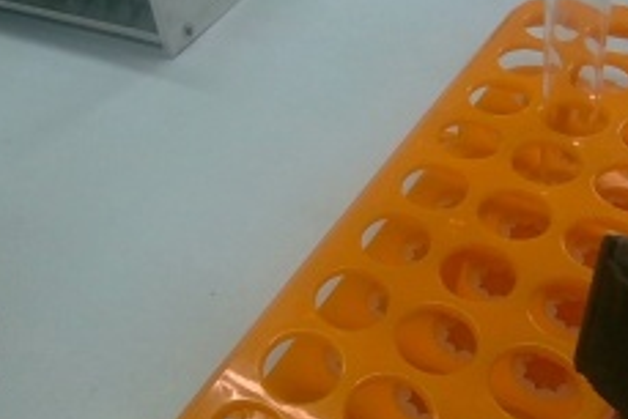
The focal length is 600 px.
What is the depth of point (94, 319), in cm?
22.0
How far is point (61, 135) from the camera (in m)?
0.298
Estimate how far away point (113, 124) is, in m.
0.297
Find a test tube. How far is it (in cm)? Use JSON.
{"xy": [577, 72], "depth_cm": 16.4}
